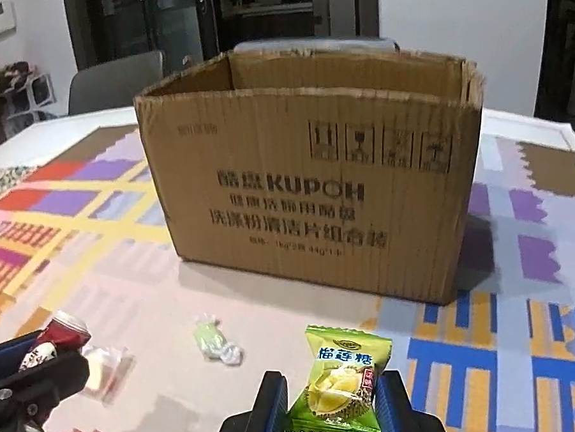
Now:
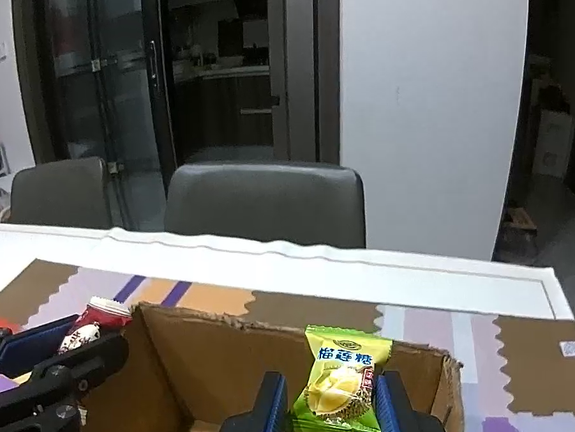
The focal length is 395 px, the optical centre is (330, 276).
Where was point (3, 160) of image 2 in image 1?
[49, 89]
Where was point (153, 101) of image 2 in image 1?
[201, 23]
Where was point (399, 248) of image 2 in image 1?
hidden
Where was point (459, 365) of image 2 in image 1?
[471, 67]
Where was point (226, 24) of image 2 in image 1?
out of view
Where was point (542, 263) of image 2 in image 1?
[574, 189]
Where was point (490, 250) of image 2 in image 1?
hidden
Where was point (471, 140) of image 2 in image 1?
[502, 54]
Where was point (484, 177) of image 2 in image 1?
[514, 89]
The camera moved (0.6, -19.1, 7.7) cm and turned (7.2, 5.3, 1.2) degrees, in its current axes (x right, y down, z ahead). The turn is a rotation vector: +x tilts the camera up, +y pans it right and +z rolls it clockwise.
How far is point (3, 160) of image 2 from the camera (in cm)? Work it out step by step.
Match in image 1: (49, 89)
Lens distortion: too large to triangulate
Depth by eye ≈ 153.3 cm
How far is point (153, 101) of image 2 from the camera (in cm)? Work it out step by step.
Match in image 1: (201, 23)
Lens distortion: too large to triangulate
Depth by eye ≈ 137.5 cm
